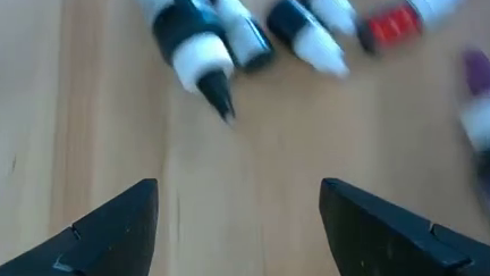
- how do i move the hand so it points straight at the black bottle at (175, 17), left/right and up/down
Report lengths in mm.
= left: 29, up: 47
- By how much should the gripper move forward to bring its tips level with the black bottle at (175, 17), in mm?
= 94
